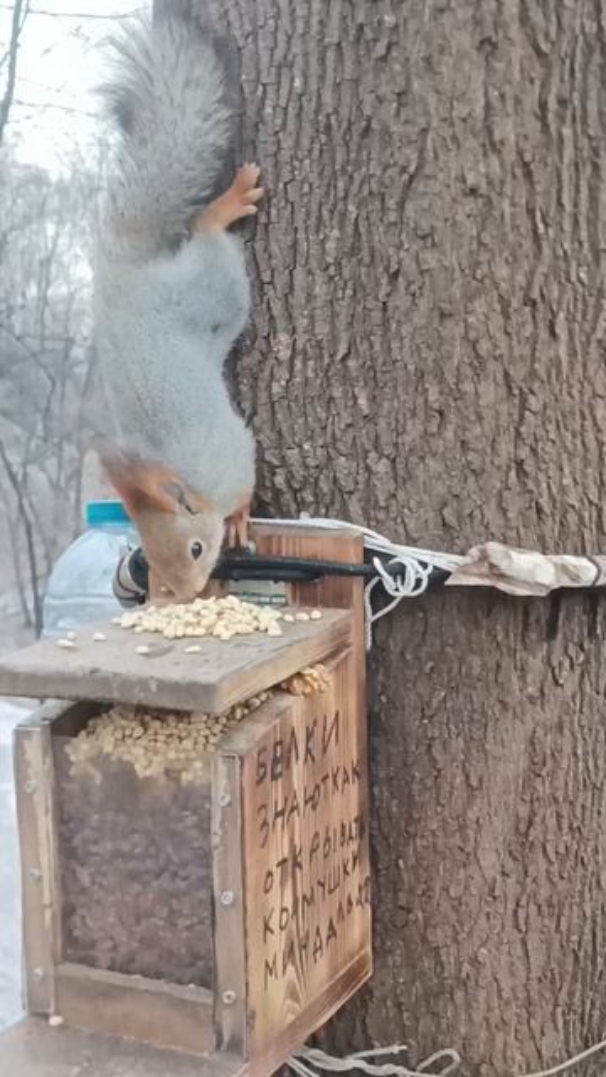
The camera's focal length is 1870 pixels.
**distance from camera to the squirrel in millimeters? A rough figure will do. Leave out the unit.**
1049

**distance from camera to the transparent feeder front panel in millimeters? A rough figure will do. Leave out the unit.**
948

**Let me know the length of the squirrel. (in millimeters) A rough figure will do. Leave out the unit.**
324

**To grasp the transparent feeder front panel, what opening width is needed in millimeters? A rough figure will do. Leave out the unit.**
77

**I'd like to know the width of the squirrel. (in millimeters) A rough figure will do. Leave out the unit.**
85

